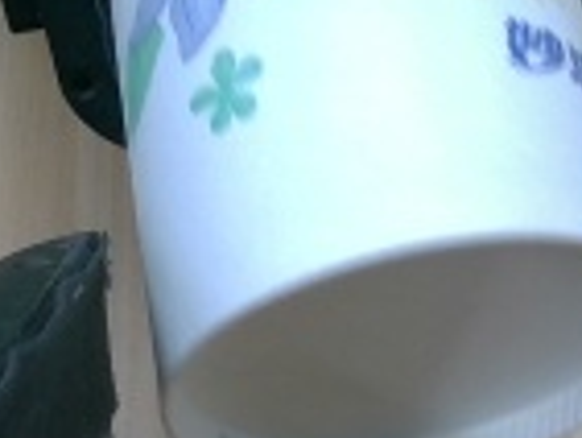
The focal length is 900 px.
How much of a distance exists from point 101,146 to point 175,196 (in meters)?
0.191

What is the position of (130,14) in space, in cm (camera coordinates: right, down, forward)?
(-1.7, -2.2, 9.6)

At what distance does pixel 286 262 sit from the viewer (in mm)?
74

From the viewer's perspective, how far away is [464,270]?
75 millimetres

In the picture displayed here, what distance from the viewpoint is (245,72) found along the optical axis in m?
0.082

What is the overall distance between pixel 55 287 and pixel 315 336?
0.083 ft

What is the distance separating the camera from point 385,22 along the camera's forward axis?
3.10 inches

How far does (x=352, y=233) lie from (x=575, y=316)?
2.4 cm

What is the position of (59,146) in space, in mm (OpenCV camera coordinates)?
(-69, -21, 272)

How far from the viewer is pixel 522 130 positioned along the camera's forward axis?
76mm

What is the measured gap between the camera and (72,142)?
0.271 m

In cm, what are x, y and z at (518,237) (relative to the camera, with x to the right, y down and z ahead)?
(1.9, 0.2, 7.2)

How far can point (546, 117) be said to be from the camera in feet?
0.256

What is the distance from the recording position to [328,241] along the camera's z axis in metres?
0.073

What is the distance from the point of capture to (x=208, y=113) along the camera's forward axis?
0.083 m

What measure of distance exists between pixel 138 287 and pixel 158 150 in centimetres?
15.3
